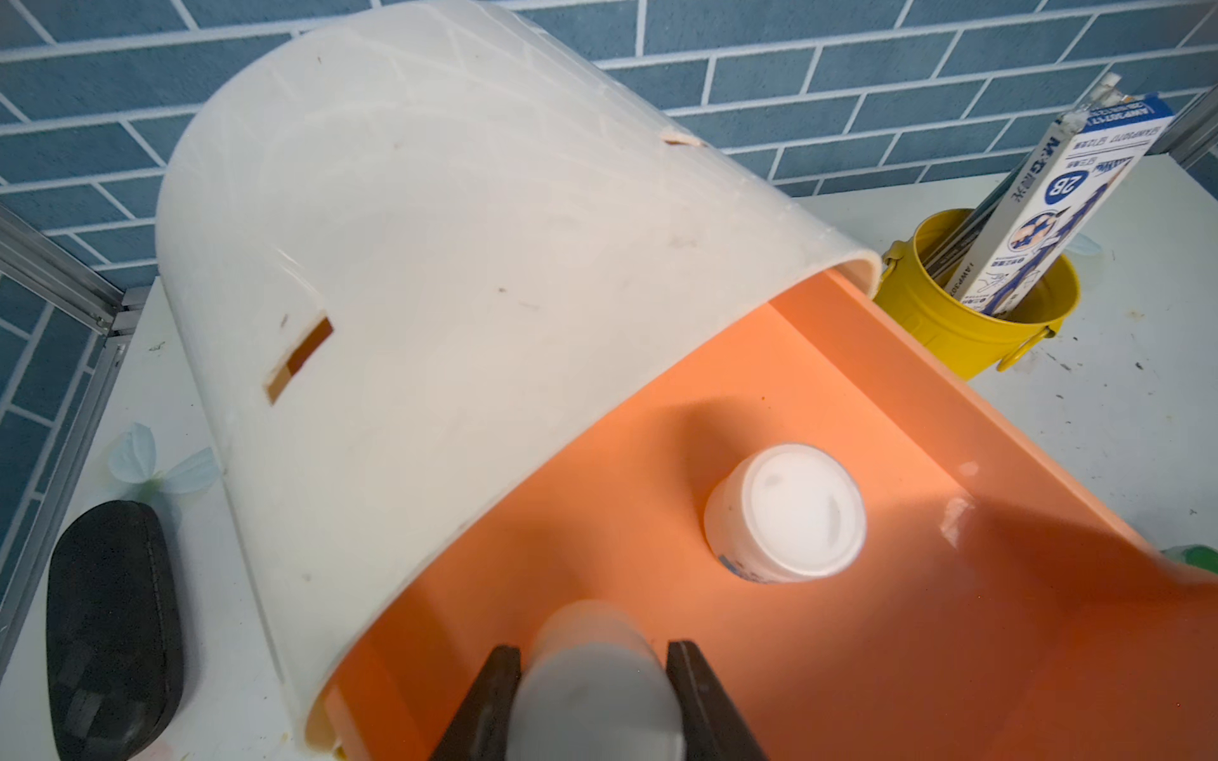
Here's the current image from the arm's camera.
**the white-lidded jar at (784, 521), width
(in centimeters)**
4.2 cm.

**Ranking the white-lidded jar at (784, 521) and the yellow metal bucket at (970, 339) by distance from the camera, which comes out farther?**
The yellow metal bucket.

